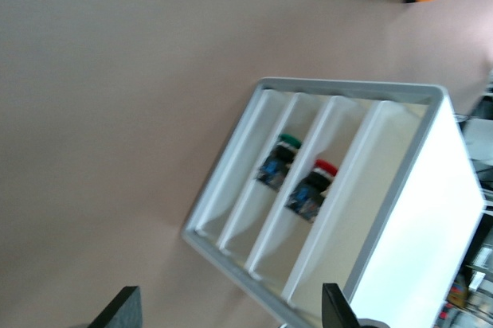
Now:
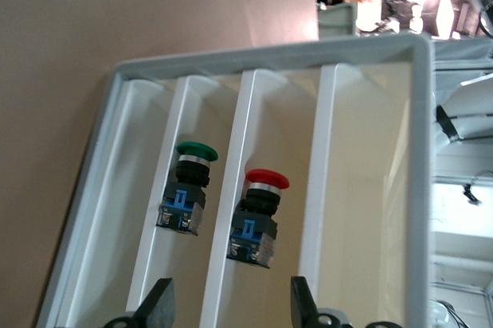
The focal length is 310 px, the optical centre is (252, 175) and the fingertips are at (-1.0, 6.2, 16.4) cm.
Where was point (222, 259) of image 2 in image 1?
[279, 206]
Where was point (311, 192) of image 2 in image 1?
[336, 179]
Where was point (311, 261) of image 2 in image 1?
[322, 218]
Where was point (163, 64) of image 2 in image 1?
[287, 82]
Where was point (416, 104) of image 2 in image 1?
[416, 137]
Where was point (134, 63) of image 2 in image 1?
[270, 79]
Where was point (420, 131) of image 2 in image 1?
[410, 154]
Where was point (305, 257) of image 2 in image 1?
[319, 215]
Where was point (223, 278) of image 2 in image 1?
[278, 216]
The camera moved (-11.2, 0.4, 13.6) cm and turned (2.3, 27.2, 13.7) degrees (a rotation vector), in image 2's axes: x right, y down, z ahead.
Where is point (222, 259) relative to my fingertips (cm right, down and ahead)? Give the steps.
Same point in image 1: (279, 206)
Lens distortion: small
With the camera's turn undone = (279, 206) rotated by (-2.3, -27.2, -13.7) degrees = (136, 232)
Parallax in x = 136 - 222 = -86 px
Pixels from centre = 136 - 252 = -116 px
Depth = (focal length × move right - pixels from centre × move ahead) / parallax = (310 × (-11.2) - (-116) × 13.6) / (-86) = (-3472 - (-1577.6)) / (-86) = -1894.4 / (-86) = 22.0 cm
Right of the camera = (x - centre x) × depth / focal length = (222 - 252) × 22.0 / 310 = -2.1 cm
Down from the camera = (y - centre y) × depth / focal length = (259 - 175) × 22.0 / 310 = 6.0 cm
From the fingertips = (right, down, depth) - fingertips = (-2.1, 6.0, 22.0) - (-1.0, 6.2, 16.4) = (-1.1, -0.2, 5.6) cm
Between the fingers? no
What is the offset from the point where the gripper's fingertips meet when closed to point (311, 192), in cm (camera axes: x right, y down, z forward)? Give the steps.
Same point in image 1: (336, 179)
Lens distortion: small
With the camera's turn undone = (336, 179) rotated by (-2.3, -27.2, -13.7) degrees = (187, 189)
Parallax in x = 187 - 311 = -124 px
Pixels from centre = 187 - 252 = -65 px
Depth = (focal length × move right - pixels from centre × move ahead) / parallax = (310 × (-11.2) - (-65) × 13.6) / (-124) = (-3472 - (-884)) / (-124) = -2588 / (-124) = 20.9 cm
Right of the camera = (x - centre x) × depth / focal length = (311 - 252) × 20.9 / 310 = 4.0 cm
Down from the camera = (y - centre y) × depth / focal length = (192 - 175) × 20.9 / 310 = 1.1 cm
From the fingertips = (right, down, depth) - fingertips = (4.0, 1.1, 20.9) - (-1.0, 6.2, 16.4) = (5.0, -5.1, 4.5) cm
Between the fingers? no
